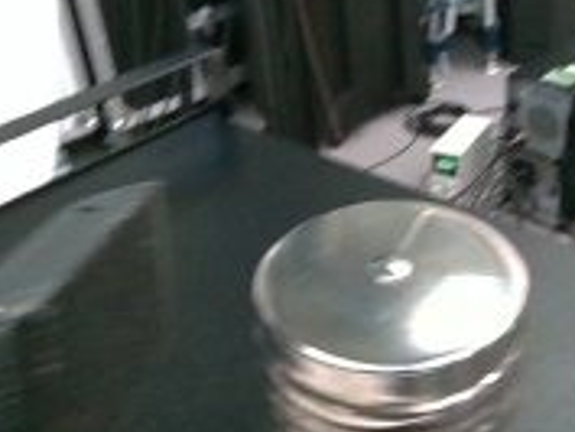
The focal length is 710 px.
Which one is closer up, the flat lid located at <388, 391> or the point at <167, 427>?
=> the flat lid located at <388, 391>
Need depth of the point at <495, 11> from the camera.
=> 2.28 meters
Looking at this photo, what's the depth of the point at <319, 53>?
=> 1.84 meters
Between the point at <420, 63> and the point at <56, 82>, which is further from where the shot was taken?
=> the point at <420, 63>
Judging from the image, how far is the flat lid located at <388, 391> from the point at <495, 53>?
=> 2.43 meters
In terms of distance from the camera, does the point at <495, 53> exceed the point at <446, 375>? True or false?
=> true
